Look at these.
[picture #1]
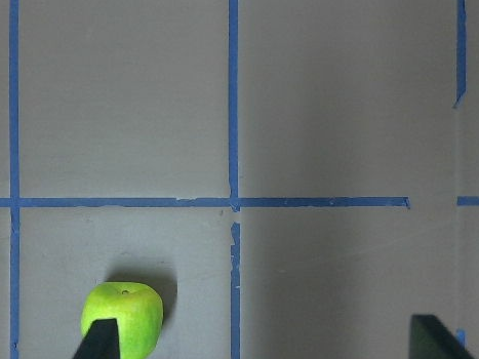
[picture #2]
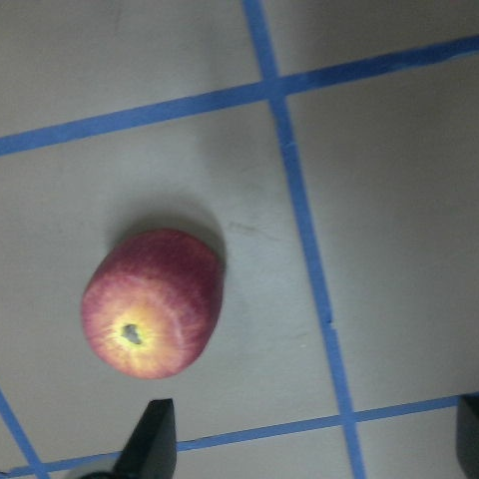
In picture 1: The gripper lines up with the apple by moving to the left.
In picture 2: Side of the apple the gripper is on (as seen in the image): right
